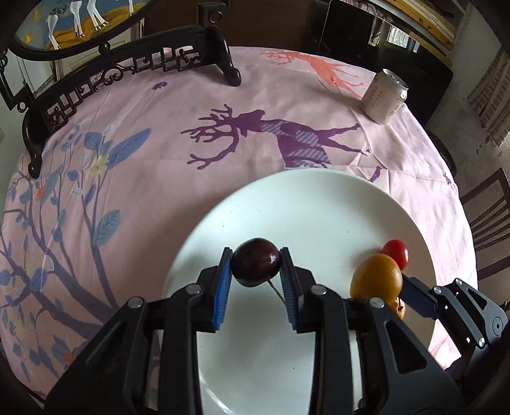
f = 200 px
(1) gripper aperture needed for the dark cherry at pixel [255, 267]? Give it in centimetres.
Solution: 3.0 cm.
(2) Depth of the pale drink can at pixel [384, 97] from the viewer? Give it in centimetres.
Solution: 22.9 cm.
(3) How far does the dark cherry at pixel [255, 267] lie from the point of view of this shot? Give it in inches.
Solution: 4.1 in.
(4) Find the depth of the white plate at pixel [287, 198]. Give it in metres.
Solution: 0.160 m.
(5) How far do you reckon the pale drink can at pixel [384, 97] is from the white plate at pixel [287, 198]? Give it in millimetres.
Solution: 253 mm.
